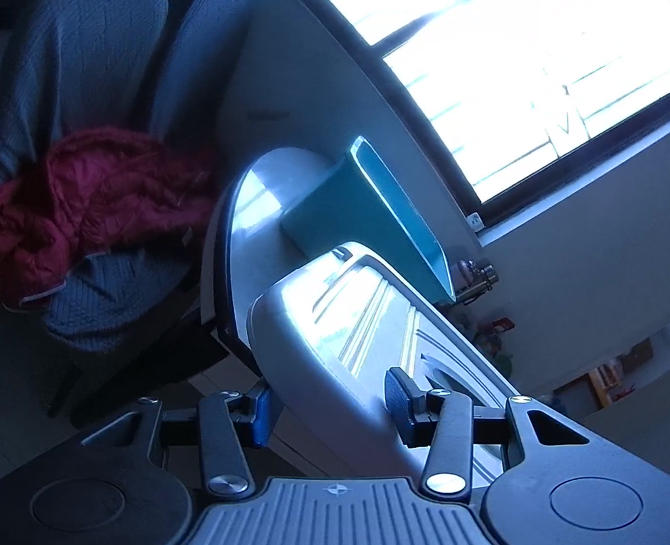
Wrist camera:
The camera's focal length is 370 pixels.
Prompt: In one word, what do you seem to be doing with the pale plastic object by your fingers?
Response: Grasping

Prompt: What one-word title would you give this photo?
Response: Sunlit

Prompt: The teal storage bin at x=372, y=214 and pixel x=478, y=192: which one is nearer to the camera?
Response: the teal storage bin at x=372, y=214

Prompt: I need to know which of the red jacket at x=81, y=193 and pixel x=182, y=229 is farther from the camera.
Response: pixel x=182, y=229

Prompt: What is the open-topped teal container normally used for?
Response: holding or storing things

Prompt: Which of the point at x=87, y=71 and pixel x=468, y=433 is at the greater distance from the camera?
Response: the point at x=87, y=71

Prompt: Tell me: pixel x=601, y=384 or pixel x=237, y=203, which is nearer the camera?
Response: pixel x=237, y=203

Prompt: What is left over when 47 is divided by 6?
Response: a remainder of 5

